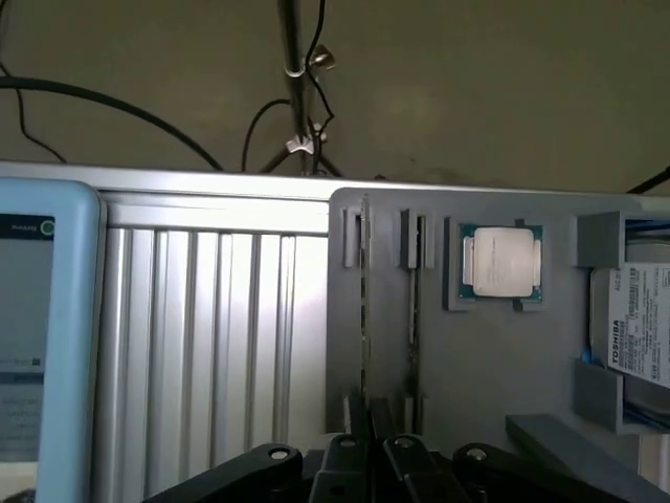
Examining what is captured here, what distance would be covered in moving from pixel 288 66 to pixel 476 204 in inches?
10.60

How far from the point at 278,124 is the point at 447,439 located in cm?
98.8

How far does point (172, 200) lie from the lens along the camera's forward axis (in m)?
0.261

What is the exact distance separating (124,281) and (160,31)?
1.091 m

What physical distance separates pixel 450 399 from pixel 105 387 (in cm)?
21.7

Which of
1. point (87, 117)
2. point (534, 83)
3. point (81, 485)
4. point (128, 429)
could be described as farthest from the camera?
point (534, 83)

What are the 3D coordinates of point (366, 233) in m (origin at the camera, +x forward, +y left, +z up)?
(0.244, -0.019, 0.014)

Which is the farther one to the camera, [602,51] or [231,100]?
[602,51]

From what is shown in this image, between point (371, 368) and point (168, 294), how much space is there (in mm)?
136

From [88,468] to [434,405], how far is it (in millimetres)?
208

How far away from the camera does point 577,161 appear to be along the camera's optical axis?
1.163 meters

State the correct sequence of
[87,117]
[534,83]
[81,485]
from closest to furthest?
[81,485]
[87,117]
[534,83]

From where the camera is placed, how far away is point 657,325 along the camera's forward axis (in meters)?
0.209

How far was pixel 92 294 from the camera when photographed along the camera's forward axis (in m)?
0.229

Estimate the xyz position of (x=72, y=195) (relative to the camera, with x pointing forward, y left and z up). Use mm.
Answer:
(224, 143, 33)

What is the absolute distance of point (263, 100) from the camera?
3.630ft

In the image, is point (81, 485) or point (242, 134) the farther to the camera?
point (242, 134)

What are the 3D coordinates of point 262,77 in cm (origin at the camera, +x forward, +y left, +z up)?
(110.8, 19.4, 48.4)

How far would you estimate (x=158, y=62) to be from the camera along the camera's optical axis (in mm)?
1090

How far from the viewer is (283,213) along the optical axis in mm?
265

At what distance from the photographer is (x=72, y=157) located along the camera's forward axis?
1.073m

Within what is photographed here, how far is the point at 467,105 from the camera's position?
1147 mm

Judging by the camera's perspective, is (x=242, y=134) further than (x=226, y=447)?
Yes
